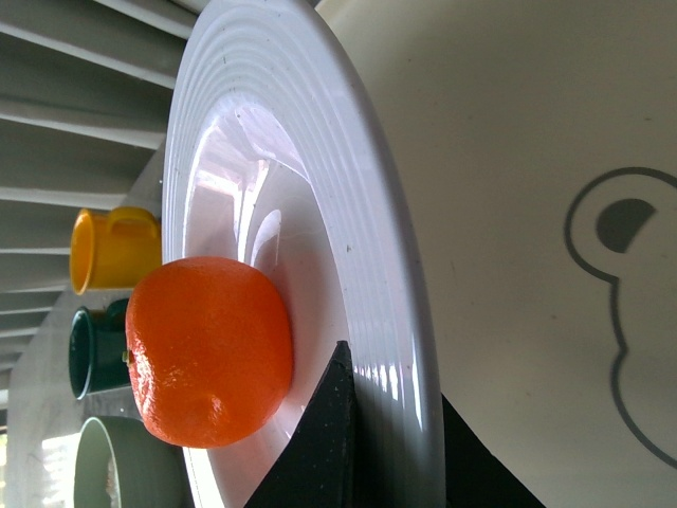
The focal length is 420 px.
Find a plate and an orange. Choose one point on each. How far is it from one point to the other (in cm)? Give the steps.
Plate: at (282, 185), depth ~ 15.5 cm
Orange: at (209, 338), depth ~ 13.5 cm
Difference in the image plane ~ 5.6 cm
Depth difference = 15.5 - 13.5 = 2.0 cm
Straight-line distance = sqrt(difference in the image plane**2 + depth difference**2) = sqrt(5.6**2 + 2.0**2) = 5.9 cm
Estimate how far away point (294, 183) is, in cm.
14.9
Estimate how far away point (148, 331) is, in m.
0.133
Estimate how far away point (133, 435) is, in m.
0.323
